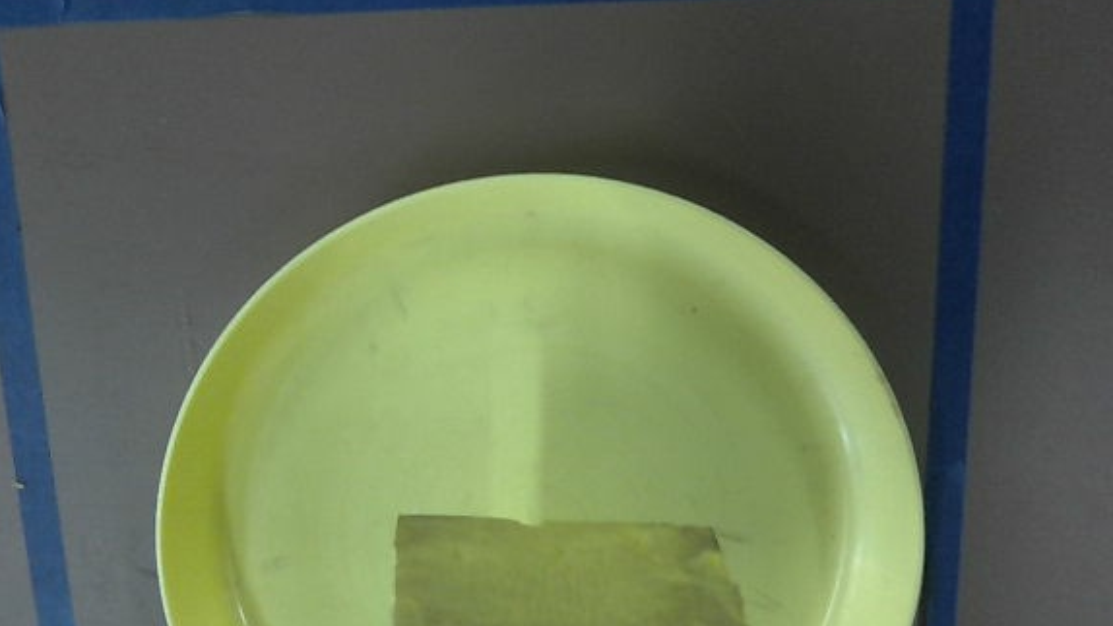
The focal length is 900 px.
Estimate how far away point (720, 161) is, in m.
0.22
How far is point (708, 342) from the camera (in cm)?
22.2
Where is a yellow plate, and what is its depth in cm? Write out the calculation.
Location: (538, 345)
Opposite edges: (162, 490), (912, 452)
Size in the image = sqrt((912 - 162)^2 + (490 - 452)^2) = 751 px
Physical size: about 18.0 cm
Distance from the camera = focal length * physical size / size in the image = 900 * 18.0 / 751 = 21.6 cm
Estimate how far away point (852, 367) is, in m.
0.21
